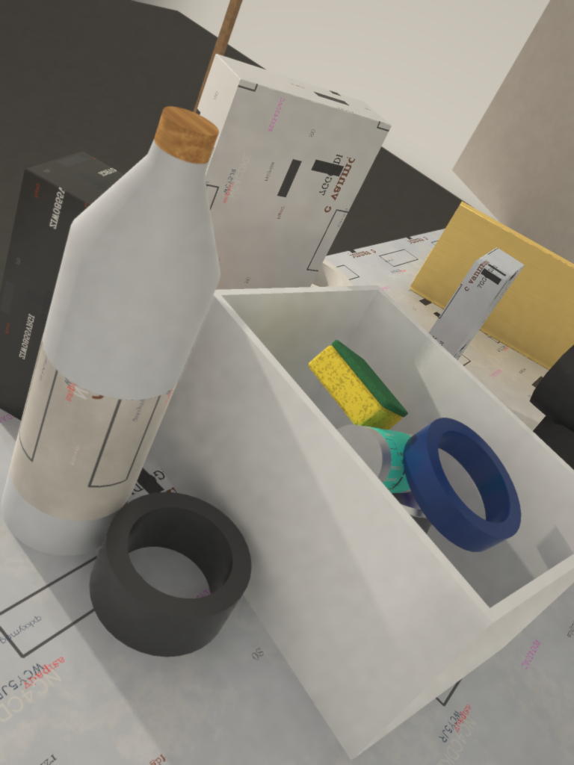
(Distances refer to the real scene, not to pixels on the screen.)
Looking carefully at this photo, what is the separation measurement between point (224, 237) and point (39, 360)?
321 mm

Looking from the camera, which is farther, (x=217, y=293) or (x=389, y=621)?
(x=217, y=293)

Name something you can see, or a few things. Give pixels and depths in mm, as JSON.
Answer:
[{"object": "sponge", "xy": [356, 388], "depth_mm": 508}, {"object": "box", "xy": [281, 172], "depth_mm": 670}]

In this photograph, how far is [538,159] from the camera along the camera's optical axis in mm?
4766

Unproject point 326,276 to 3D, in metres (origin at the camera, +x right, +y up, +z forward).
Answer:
(0.055, 0.148, 0.949)

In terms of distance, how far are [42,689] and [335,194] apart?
534 millimetres

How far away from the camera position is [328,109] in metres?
0.645

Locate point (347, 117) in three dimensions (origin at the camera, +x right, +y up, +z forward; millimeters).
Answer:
(59, 258, 661)

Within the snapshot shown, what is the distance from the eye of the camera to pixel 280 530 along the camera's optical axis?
1.586 feet

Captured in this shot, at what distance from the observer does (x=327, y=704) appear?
468 millimetres

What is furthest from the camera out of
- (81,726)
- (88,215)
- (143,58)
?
(143,58)

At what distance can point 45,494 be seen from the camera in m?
0.450

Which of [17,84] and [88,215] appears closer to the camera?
[88,215]

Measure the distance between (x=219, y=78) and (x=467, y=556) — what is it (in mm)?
483

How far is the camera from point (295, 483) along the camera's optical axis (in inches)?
18.35

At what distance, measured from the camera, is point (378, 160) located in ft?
16.302

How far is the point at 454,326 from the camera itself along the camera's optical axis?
2.624 ft

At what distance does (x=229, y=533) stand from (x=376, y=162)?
15.625 ft
